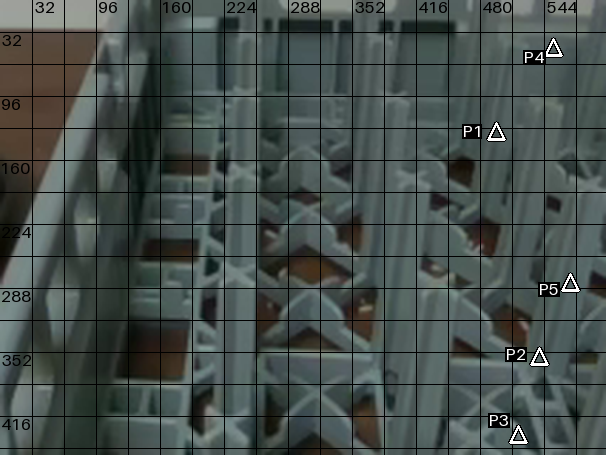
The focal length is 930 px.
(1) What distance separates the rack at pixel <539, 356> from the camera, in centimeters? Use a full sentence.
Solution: From the lens, the rack at pixel <539, 356> is about 33.4 centimetres away.
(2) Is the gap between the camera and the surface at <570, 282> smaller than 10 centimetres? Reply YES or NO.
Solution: NO
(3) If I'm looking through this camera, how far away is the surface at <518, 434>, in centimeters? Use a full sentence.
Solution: Along the camera's viewing axis, the surface at <518, 434> is 31.3 centimetres out.
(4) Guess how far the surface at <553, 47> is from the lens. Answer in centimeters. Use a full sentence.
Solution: The range from the camera to the surface at <553, 47> is 49.3 centimetres.
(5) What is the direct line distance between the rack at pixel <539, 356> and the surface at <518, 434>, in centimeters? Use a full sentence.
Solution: The distance from the rack at pixel <539, 356> to the surface at <518, 434> is 3.2 centimetres.
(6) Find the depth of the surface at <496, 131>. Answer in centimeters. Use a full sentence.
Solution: Along the camera's viewing axis, the surface at <496, 131> is 42.4 centimetres out.
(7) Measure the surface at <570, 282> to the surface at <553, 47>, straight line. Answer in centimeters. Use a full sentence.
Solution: The surface at <570, 282> and the surface at <553, 47> sit about 21.0 centimetres from each other.
